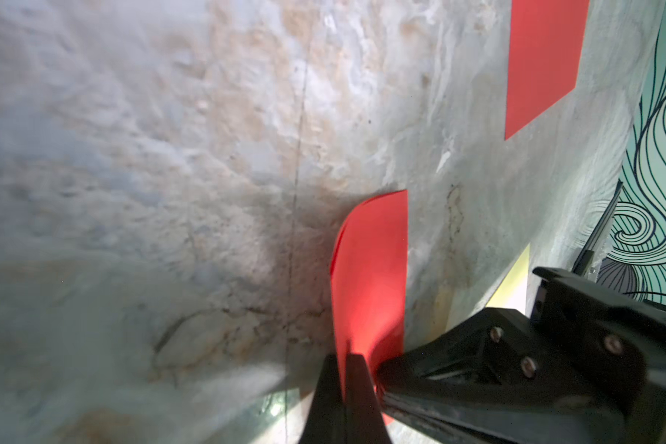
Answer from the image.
the red paper sheet at <368, 265> offset from fingertips - 0.4 in to the right, 1.2 in up, 0.7 in forward.
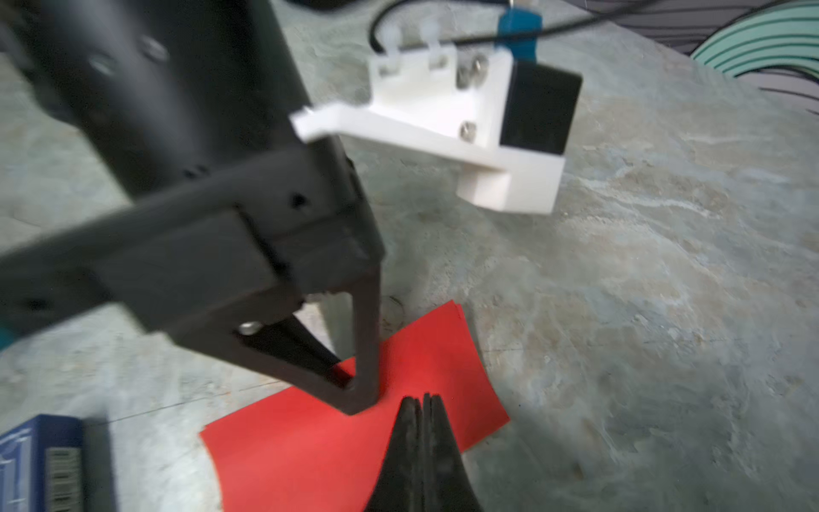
the red paper at <297, 455> offset from fingertips - 2.1 in to the left, 1.7 in down, 0.5 in forward.
